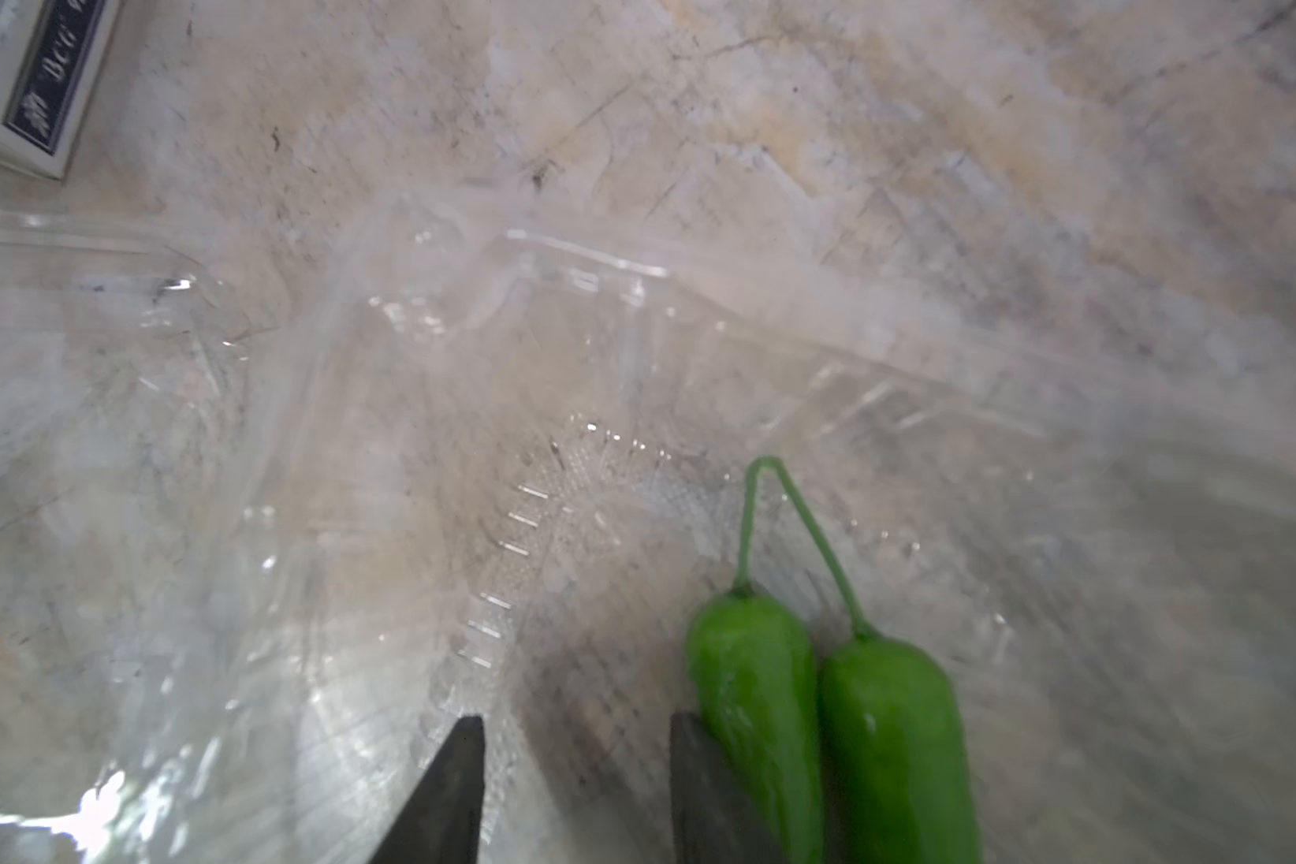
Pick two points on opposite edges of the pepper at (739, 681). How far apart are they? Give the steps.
Real size ≈ 2.0 cm
Edges: (696, 686), (815, 674)
Size in pixels = √((815 - 696)² + (686 - 674)²) = 120 px
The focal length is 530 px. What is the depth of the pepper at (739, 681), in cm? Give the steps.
Distance = focal length × real size / size in pixels = 530 × 2.0 / 120 = 8.8 cm
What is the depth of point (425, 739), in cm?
11.1
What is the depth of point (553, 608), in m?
0.112
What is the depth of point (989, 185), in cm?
11.1
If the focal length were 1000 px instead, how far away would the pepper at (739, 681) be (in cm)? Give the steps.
Distance = focal length × real size / size in pixels = 1000 × 2.0 / 120 = 16.7 cm
